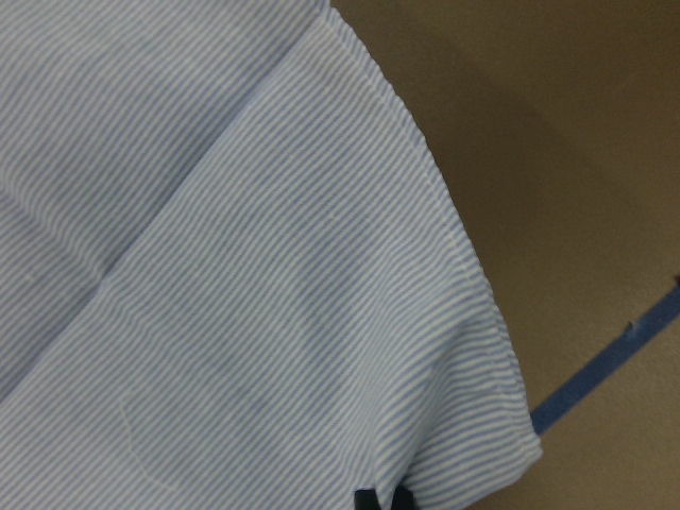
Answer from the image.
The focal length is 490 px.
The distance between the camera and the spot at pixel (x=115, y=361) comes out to 7.7 in.
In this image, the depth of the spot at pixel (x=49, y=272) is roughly 7.7 in.
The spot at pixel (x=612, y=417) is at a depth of 7.8 in.
